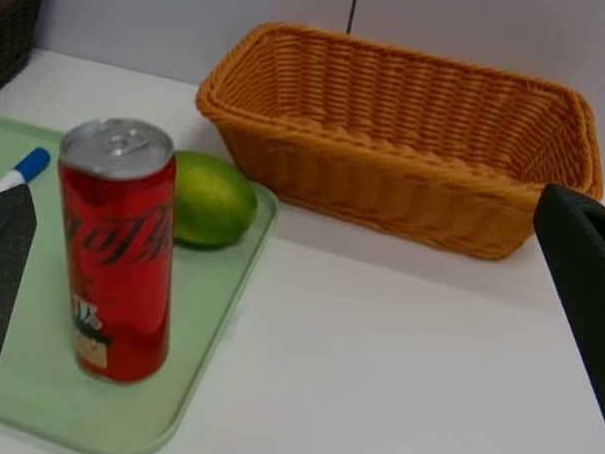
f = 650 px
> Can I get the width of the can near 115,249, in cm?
About 5.2 cm, judging by the image.
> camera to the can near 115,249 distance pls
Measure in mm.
310 mm.
